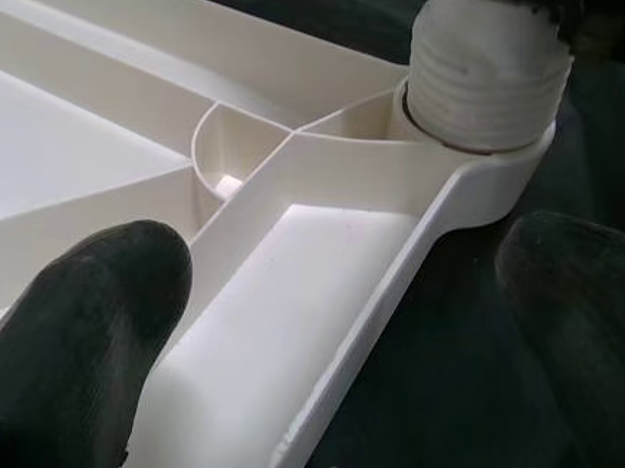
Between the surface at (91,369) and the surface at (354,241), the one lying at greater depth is the surface at (354,241).
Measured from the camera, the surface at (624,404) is 6.9 cm away.
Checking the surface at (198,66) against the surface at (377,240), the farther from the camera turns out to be the surface at (198,66).
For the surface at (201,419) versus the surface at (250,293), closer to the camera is the surface at (201,419).
